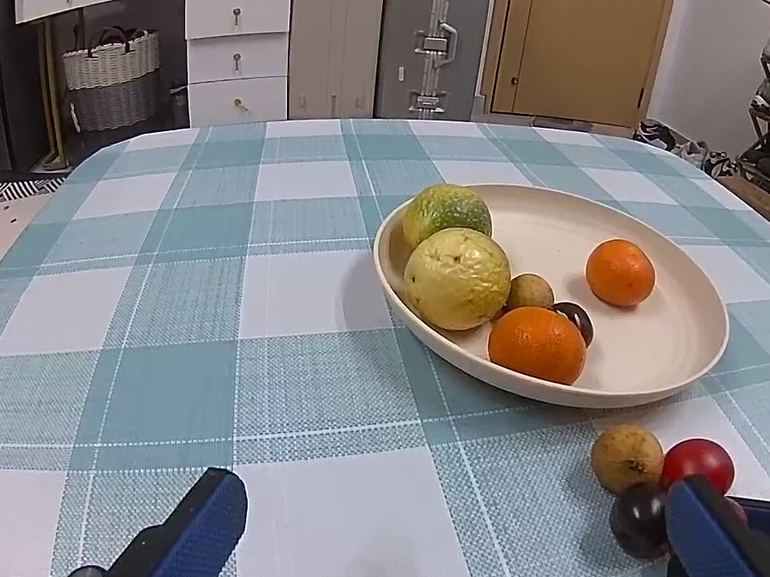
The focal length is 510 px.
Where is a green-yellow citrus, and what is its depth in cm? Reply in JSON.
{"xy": [447, 214], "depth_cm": 29.4}
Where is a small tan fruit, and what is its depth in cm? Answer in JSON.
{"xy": [529, 292], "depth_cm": 27.8}
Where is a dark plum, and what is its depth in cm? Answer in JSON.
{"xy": [638, 520], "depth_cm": 17.8}
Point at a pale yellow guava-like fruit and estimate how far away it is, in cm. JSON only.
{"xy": [457, 279], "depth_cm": 24.9}
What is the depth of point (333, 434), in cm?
22.1
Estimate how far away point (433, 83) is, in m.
1.786
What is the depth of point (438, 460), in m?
0.218
